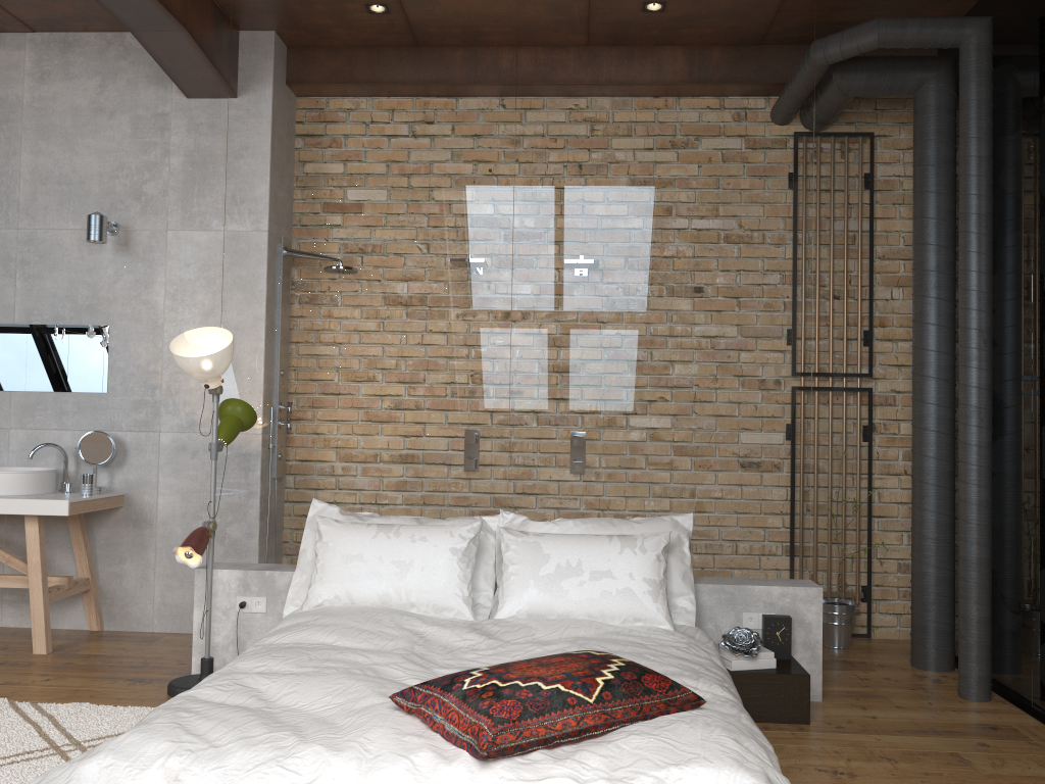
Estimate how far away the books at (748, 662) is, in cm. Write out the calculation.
Opposite edges: (724, 662), (776, 660)
Actual size ≈ 22.0 cm
Size in pixels = sqrt((776 - 724)^2 + (662 - 660)^2) = 52 px
Focal length ≈ 900 px
Distance = focal length * actual size / size in pixels = 900 * 22.0 / 52 = 380.8 cm
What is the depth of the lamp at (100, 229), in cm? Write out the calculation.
Opposite edges: (86, 227), (119, 227)
Actual size ≈ 17.8 cm
Size in pixels = 119 - 86 = 33 px
Distance = focal length * actual size / size in pixels = 900 * 17.8 / 33 = 485.5 cm
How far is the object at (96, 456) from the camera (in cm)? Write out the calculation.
Opposite edges: (84, 433), (101, 491)
Actual size ≈ 32.8 cm
Size in pixels = sqrt((101 - 84)^2 + (491 - 433)^2) = 60 px
Distance = focal length * actual size / size in pixels = 900 * 32.8 / 60 = 492.0 cm
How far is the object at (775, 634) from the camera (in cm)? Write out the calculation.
Opposite edges: (777, 615), (777, 660)
Actual size ≈ 19.6 cm
Size in pixels = 660 - 615 = 45 px
Distance = focal length * actual size / size in pixels = 900 * 19.6 / 45 = 392.0 cm
